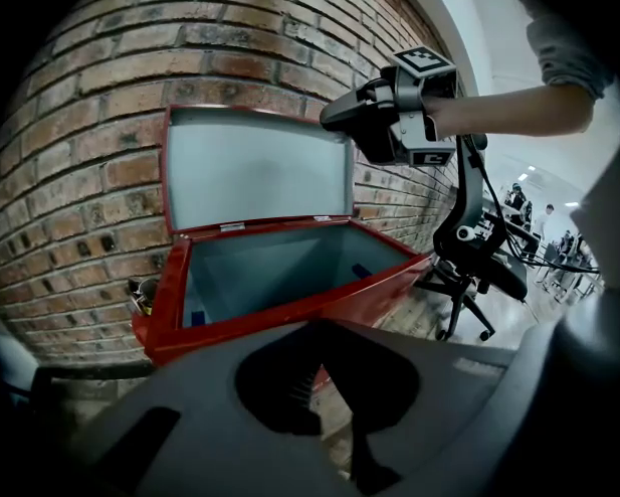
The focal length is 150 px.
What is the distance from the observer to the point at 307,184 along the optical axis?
29.8cm

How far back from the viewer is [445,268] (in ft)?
3.520

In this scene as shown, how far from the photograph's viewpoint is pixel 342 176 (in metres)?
0.336

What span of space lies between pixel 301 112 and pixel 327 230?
0.839 feet

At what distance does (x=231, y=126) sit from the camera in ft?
0.652

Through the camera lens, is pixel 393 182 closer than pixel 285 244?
No

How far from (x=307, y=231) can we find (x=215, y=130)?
0.252 metres

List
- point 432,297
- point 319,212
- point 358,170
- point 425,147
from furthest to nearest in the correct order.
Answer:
1. point 432,297
2. point 358,170
3. point 319,212
4. point 425,147

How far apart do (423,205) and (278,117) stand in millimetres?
892

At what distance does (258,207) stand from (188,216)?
119 millimetres

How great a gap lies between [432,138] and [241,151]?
273 millimetres

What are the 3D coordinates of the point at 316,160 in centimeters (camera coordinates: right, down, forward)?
(1.2, -18.5, 29.1)

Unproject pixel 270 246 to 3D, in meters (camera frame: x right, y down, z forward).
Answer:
(-0.074, -0.003, 0.280)

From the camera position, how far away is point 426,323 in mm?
654

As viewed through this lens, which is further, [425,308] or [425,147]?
[425,308]

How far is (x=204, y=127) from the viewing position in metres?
0.177

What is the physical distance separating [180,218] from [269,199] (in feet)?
0.507

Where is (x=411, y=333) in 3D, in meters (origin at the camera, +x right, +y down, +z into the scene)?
(0.500, 0.424, 0.607)

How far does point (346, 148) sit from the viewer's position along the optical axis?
12.49 inches

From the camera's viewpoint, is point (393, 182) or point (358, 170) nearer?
point (358, 170)

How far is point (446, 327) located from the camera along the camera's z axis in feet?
2.031

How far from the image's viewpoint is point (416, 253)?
0.218m

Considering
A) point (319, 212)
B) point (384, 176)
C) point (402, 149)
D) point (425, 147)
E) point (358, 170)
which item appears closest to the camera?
point (425, 147)
